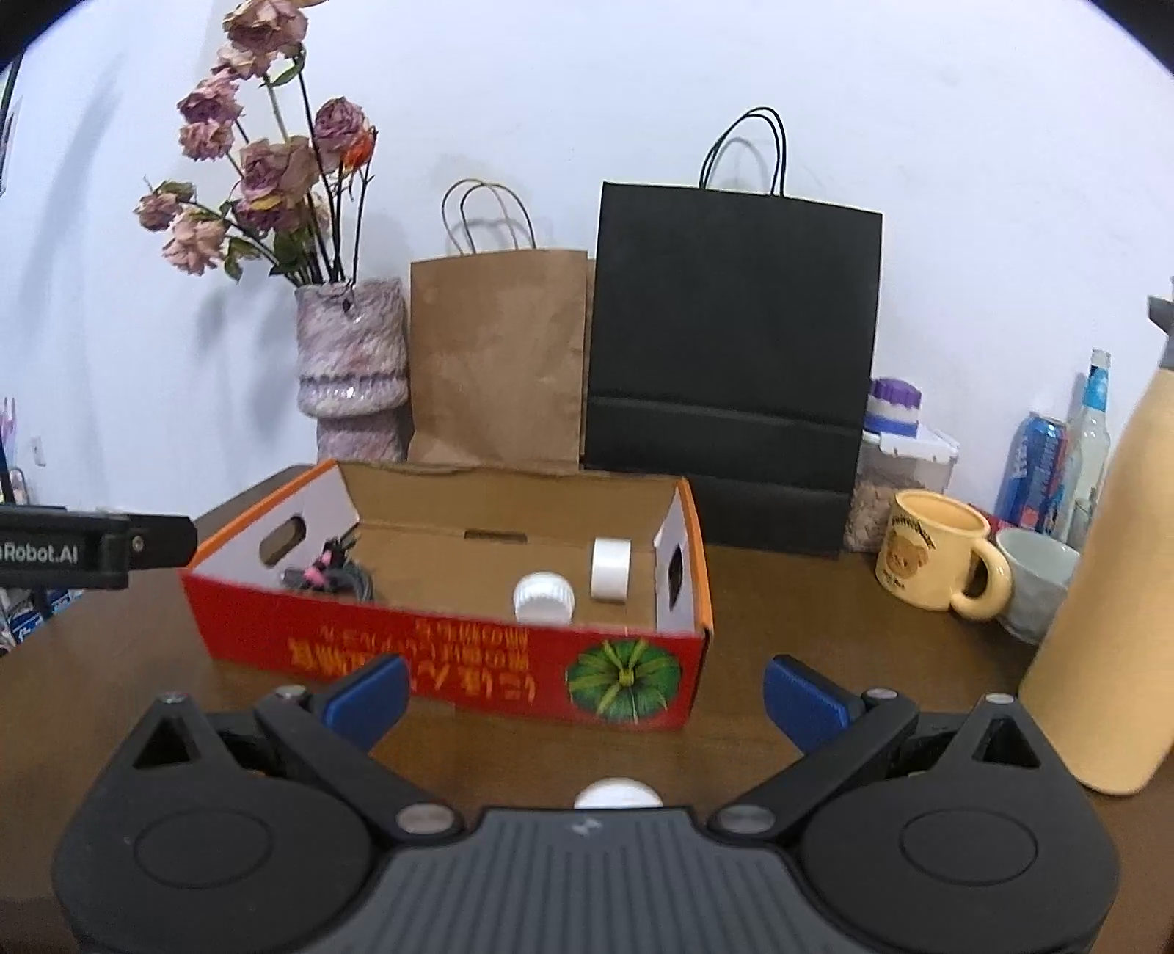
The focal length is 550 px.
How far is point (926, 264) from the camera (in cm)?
46.2
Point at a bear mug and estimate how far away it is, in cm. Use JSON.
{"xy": [935, 538], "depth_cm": 38.9}
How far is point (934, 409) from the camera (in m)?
0.526
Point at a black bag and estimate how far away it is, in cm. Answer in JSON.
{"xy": [735, 316], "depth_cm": 43.6}
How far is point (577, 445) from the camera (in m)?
0.556
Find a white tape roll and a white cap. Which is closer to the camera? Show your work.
White tape roll: at (613, 555), depth ≈ 39.3 cm
White cap: at (544, 597), depth ≈ 34.5 cm
Compare the depths: 34.5 < 39.3
Closer: white cap
